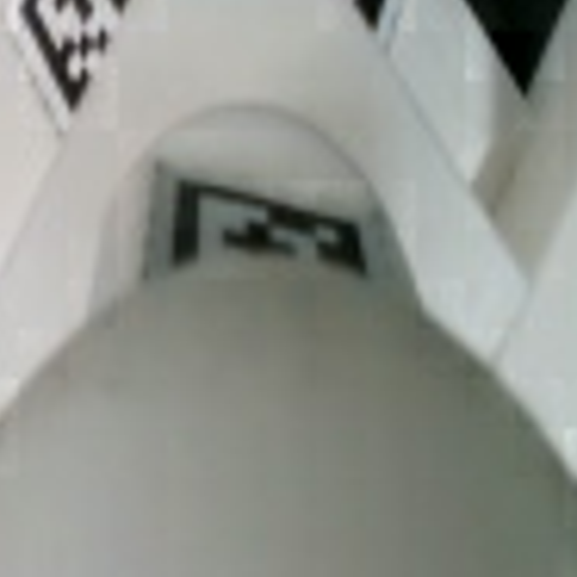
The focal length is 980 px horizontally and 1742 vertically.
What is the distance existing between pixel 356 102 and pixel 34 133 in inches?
2.76

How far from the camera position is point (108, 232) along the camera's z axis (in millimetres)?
124

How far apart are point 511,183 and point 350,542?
0.13 meters

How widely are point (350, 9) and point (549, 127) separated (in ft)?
0.22

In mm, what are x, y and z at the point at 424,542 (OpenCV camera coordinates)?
(10, 10, 72)

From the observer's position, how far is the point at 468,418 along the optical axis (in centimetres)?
7.9

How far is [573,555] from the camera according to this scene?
3.04 inches

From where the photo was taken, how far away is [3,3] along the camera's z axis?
17.4 cm

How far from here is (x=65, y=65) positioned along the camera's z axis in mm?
171

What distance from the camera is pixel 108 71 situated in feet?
0.41

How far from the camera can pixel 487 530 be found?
0.243 ft

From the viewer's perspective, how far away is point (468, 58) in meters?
0.18

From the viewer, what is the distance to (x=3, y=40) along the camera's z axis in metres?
0.17

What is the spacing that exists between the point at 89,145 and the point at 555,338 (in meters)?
0.09

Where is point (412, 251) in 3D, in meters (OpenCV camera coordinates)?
(0.016, -0.003, 0.134)

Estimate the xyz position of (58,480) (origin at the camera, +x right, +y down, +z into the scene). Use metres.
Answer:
(-0.017, 0.008, 0.073)

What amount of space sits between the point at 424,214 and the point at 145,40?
0.04 metres
